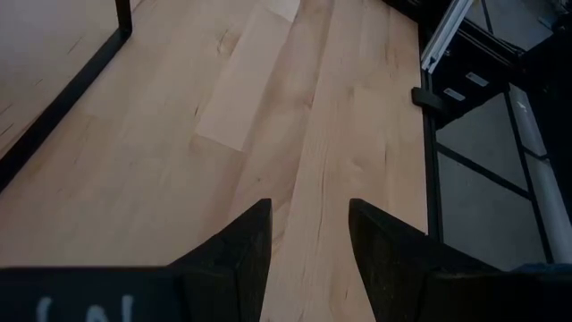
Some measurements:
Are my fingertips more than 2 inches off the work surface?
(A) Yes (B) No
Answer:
(A) Yes
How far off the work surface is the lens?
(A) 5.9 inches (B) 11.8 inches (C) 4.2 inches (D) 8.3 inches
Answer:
(D) 8.3 inches
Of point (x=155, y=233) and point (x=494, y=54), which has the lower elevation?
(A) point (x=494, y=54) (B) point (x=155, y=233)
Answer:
(B) point (x=155, y=233)
